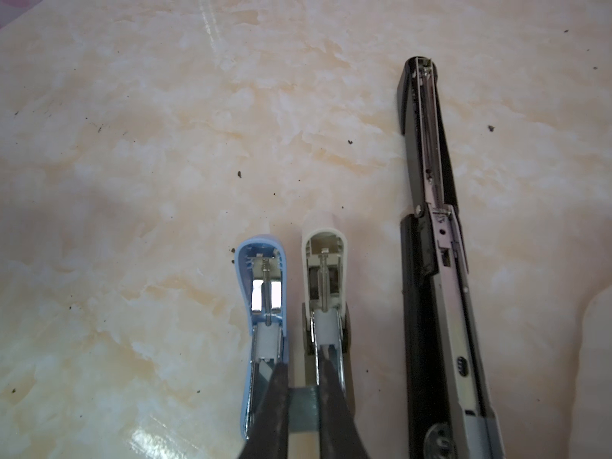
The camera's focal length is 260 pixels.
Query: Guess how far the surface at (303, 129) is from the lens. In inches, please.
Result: About 9.2 in.
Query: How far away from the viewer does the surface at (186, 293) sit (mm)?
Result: About 177 mm.
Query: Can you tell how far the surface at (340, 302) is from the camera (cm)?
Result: About 14.4 cm.
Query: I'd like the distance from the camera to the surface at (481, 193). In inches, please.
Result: About 8.0 in.
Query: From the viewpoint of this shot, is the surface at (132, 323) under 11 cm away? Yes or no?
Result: No.
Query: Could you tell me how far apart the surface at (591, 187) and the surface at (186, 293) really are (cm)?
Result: About 31.4 cm.
